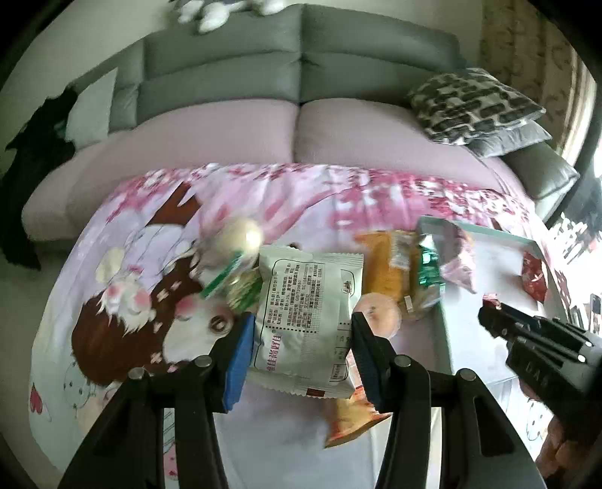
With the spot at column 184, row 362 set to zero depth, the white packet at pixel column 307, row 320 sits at -8.1 centimetres.
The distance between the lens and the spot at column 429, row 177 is 40.5 centimetres.
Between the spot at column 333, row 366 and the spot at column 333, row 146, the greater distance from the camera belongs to the spot at column 333, row 146.
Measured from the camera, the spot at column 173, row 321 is 22.2 centimetres away.
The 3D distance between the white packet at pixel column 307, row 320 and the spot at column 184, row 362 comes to 16.3 centimetres.
